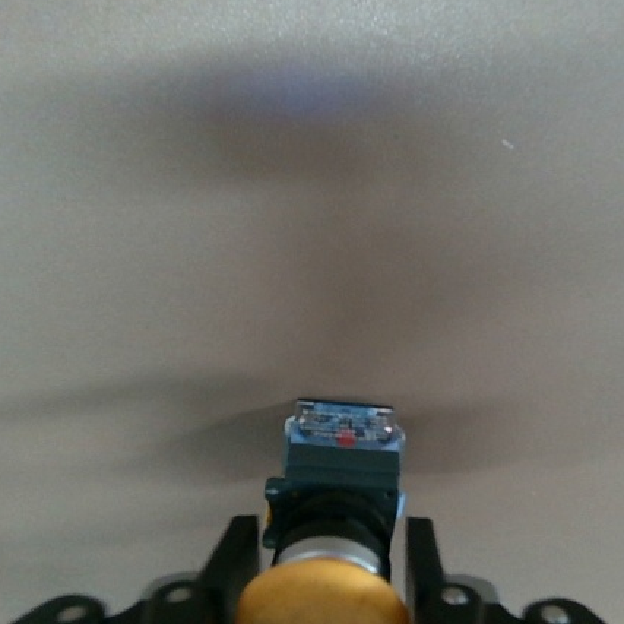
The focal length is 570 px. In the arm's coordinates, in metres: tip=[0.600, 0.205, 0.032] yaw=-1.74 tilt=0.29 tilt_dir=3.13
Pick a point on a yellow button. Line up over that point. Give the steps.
Yellow button: at (326, 570)
Where the gripper would land: (336, 477)
Gap right in the image ≈ -0.002 m
Gap up in the image ≈ 0.028 m (measured in the arm's xy plane; from this camera angle, the point appears below the landing spot)
Image right, in the arm's axes = (cos(yaw), sin(yaw)) = (cos(-1.74), sin(-1.74)) = (-0.168, -0.986)
Image up, in the arm's axes = (-sin(yaw), cos(yaw)) = (0.986, -0.168)
Move = gap right × image right + gap up × image up = -0.002 × (-0.168, -0.986) + 0.028 × (0.986, -0.168) = (0.028, -0.003) m
New position = tip + move = (0.600, 0.205) + (0.028, -0.003) = (0.628, 0.202) m
Length of the move = √(0.028² + (-0.003)²) = 0.028 m
Lined up to begin with (within 0.02 m)? 0.028 ≥ 0.02, so no
